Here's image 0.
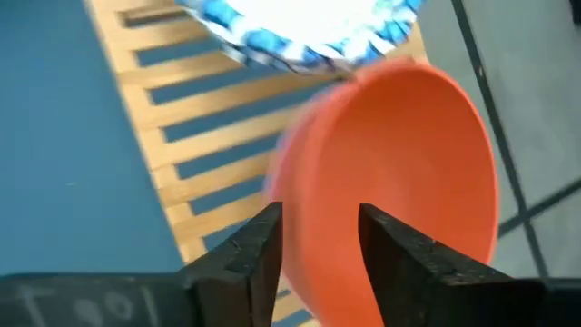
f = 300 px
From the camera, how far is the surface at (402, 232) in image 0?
Approximately 0.079 meters.
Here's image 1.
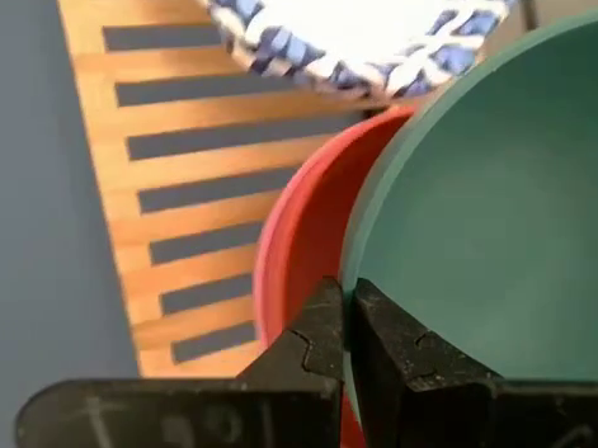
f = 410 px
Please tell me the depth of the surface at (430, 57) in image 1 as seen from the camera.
It's 0.183 meters away.
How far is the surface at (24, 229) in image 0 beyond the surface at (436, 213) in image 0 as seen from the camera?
It's 0.083 meters farther away.
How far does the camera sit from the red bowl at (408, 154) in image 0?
The camera is 0.196 meters from the red bowl at (408, 154) in image 0.
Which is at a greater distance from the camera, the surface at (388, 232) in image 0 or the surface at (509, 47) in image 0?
The surface at (509, 47) in image 0, I'd say.
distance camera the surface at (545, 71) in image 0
Roughly 1.494 meters from the viewpoint.
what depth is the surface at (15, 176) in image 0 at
About 0.278 meters.
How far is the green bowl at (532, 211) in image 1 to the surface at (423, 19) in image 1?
Roughly 0.113 meters in a straight line.
